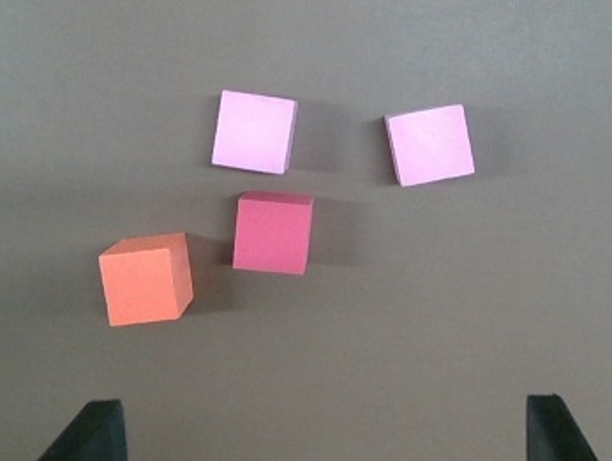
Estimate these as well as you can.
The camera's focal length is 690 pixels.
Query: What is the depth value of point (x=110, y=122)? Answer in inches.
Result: roughly 24.9 in
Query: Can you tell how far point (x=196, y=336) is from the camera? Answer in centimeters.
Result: roughly 66.7 cm
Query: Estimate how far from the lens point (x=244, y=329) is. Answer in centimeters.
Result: roughly 66.3 cm
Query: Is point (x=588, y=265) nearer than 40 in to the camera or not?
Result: yes
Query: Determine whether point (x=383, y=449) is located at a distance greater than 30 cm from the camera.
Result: yes
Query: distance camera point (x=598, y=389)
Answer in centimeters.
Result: roughly 64.8 cm
